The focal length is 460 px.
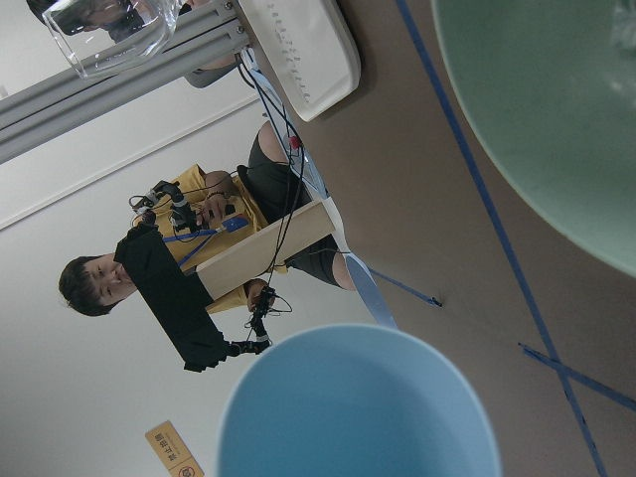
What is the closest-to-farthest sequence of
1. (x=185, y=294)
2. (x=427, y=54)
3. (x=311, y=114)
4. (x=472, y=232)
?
(x=427, y=54), (x=472, y=232), (x=311, y=114), (x=185, y=294)

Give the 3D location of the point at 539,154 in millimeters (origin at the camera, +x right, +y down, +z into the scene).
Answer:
(78, -31, 163)

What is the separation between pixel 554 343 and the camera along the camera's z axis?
1.046 feet

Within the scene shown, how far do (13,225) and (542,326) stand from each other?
2.612 metres

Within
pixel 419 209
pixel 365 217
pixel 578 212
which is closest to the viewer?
pixel 578 212

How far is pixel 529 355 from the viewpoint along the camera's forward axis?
1.193ft

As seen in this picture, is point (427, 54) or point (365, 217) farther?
point (365, 217)

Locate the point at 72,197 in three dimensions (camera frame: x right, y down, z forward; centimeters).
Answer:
(-126.2, -22.5, 236.4)

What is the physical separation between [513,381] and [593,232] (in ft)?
1.035

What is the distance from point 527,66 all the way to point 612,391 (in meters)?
0.223

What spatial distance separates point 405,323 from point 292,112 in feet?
1.126

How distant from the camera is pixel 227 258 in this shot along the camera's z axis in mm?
1252

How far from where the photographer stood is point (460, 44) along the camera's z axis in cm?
15.8

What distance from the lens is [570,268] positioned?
25.9 cm

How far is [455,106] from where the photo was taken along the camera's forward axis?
10.98 inches

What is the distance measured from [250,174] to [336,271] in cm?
45.0

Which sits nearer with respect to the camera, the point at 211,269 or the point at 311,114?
the point at 311,114

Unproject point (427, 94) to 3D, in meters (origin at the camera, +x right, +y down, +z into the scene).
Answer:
(0.071, -0.095, 0.300)

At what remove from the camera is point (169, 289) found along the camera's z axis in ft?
4.014

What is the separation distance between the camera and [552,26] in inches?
6.12

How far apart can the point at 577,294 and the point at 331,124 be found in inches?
12.57

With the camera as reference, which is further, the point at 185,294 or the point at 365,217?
the point at 185,294

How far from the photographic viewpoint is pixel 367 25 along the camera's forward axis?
323mm
